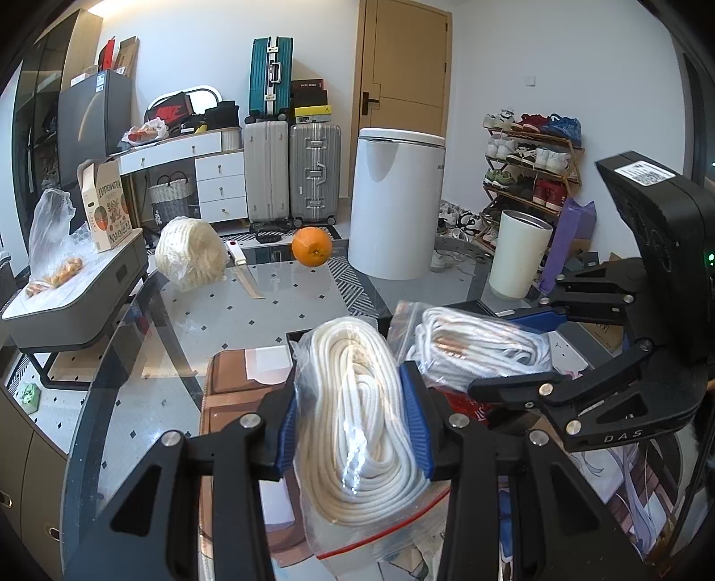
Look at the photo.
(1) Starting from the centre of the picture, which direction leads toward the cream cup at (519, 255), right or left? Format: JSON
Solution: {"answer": "right"}
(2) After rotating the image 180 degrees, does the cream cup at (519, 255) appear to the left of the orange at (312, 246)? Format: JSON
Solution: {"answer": "yes"}
